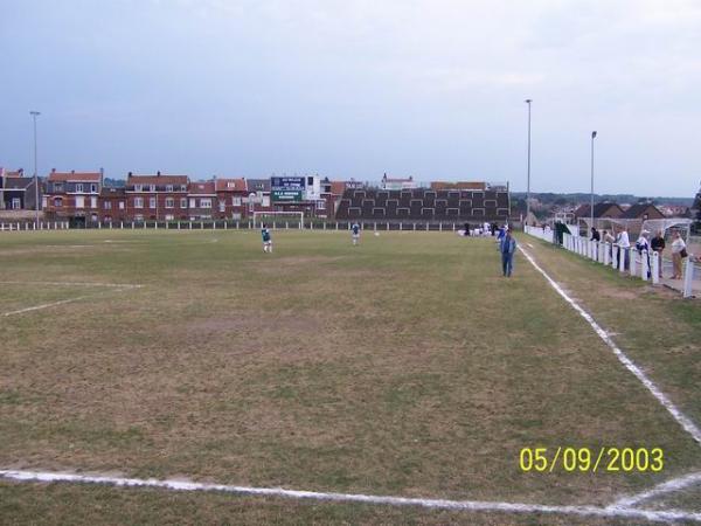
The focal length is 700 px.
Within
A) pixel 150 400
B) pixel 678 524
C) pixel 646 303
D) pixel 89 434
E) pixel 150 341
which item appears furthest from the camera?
pixel 646 303

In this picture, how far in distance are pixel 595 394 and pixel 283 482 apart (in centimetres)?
427

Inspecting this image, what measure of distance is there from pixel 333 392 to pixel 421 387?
1.08 metres

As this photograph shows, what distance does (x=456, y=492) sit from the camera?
530 cm

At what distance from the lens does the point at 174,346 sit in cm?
1123

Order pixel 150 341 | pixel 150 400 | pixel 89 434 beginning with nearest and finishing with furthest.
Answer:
pixel 89 434, pixel 150 400, pixel 150 341

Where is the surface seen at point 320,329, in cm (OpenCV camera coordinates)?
(-55, 122, 1290)

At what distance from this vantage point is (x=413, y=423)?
23.2 feet

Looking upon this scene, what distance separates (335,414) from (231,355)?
11.5 ft

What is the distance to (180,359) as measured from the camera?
10.2 meters

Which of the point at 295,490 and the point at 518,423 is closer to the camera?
the point at 295,490

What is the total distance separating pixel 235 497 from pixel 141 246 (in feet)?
137

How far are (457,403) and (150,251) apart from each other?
3271 centimetres

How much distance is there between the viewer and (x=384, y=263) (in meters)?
30.0

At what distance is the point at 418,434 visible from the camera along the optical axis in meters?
6.72

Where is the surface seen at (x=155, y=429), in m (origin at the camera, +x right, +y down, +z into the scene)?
(-1.92, 1.65, 6.91)

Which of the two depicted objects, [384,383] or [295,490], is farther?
[384,383]

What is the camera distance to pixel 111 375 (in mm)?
9188

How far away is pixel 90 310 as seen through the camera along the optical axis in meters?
15.3

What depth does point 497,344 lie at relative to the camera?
11.2 meters

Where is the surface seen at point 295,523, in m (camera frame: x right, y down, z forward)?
(-0.38, 1.78, 4.79)

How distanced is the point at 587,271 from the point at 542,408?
63.9 feet

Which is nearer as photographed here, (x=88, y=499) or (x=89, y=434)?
(x=88, y=499)
